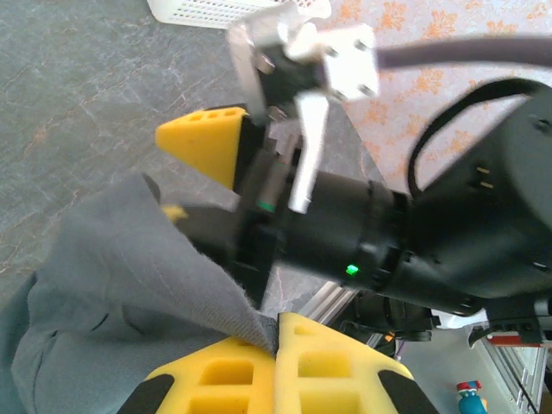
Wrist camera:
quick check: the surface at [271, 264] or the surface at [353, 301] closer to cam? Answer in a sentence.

The surface at [271, 264] sits closer.

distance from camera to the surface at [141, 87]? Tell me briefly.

Approximately 458 mm.

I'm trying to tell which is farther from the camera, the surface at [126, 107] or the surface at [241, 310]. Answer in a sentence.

I'd go with the surface at [126, 107].

